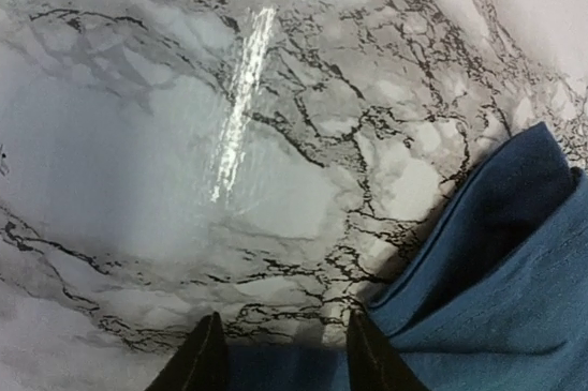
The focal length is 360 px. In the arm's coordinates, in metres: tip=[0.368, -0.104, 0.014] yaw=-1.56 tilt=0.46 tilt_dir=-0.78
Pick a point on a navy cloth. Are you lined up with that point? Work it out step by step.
Navy cloth: pixel (501, 307)
Going straight down, the gripper lands at: (276, 316)
Gap right in the image ≈ 0.069 m
Gap up in the image ≈ -0.003 m
Image right, in the arm's axes = (cos(yaw), sin(yaw)) = (cos(-1.56), sin(-1.56)) = (0.011, -1.000)
Image up, in the arm's axes = (-sin(yaw), cos(yaw)) = (1.000, 0.011)
Move = gap right × image right + gap up × image up = 0.069 × (0.011, -1.000) + (-0.003) × (1.000, 0.011) = (-0.002, -0.069) m
Goal = tip + move = (0.368, -0.104) + (-0.002, -0.069) = (0.366, -0.173) m
Distance to move = √((-0.002)² + (-0.069)²) = 0.069 m
Lined up (within 0.02 m)? 0.069 ≥ 0.02, so no
